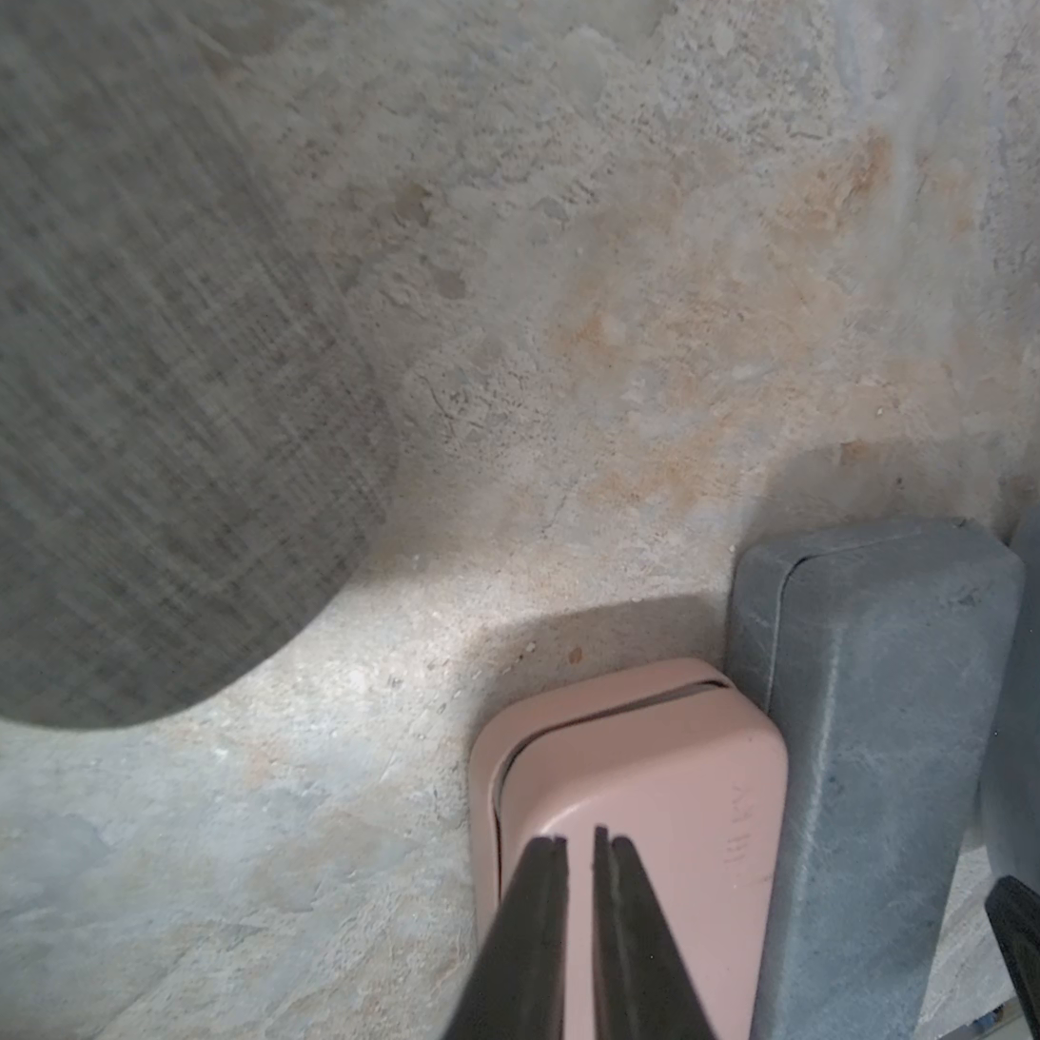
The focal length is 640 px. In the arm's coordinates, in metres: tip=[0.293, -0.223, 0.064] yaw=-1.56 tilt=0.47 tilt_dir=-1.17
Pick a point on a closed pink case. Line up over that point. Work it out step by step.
Closed pink case: pixel (644, 787)
Where the gripper would land: (483, 678)
Offset right in the picture ≈ 0.024 m
Offset up in the picture ≈ -0.013 m
Picture right, in the arm's axes = (cos(yaw), sin(yaw)) = (cos(-1.56), sin(-1.56)) = (0.011, -1.000)
Picture up, in the arm's axes = (-sin(yaw), cos(yaw)) = (1.000, 0.011)
Move = offset right × picture right + offset up × picture up = 0.024 × (0.011, -1.000) + (-0.013) × (1.000, 0.011) = (-0.013, -0.024) m
Goal = tip + move = (0.293, -0.223) + (-0.013, -0.024) = (0.280, -0.247) m
Distance to move = √((-0.013)² + (-0.024)²) = 0.027 m
Lined up before the move (within 0.02 m)? 0.027 ≥ 0.02, so no
